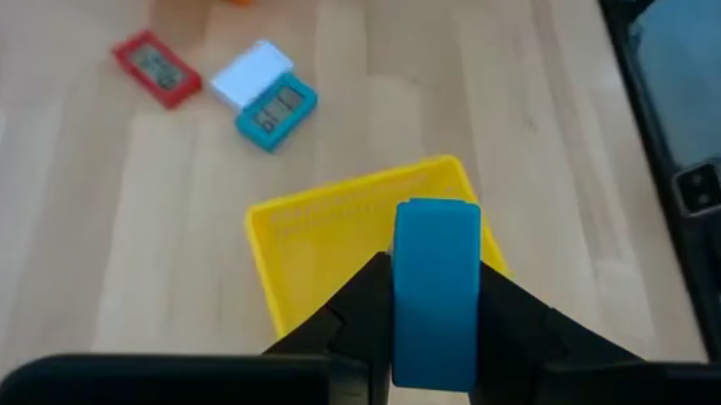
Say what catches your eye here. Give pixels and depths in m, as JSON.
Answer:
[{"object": "teal-blue block", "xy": [437, 283], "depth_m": 0.082}, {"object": "teal packet", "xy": [277, 111], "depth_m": 0.354}, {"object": "red digital timer", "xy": [157, 67], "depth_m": 0.349}, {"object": "white packet", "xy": [251, 75], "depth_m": 0.358}]

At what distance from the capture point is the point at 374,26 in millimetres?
418

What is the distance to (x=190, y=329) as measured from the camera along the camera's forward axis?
29.7 centimetres

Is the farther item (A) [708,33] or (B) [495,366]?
(A) [708,33]

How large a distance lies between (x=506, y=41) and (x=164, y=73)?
0.33 m

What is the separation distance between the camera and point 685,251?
38.7 cm

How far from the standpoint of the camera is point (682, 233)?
0.39 m

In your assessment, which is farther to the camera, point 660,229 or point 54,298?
point 660,229

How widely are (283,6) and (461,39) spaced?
17.6 cm

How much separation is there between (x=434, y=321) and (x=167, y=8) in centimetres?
40.1

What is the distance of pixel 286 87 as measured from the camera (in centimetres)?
36.3

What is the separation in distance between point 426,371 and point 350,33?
0.38 m

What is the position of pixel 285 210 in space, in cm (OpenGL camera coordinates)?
(-4.9, -0.5, -29.1)

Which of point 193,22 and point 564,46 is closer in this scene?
point 193,22

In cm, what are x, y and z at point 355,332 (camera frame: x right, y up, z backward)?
(-0.1, -1.9, -6.5)

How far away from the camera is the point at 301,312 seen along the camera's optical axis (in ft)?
1.03

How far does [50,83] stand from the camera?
340mm

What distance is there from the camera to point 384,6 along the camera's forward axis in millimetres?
430
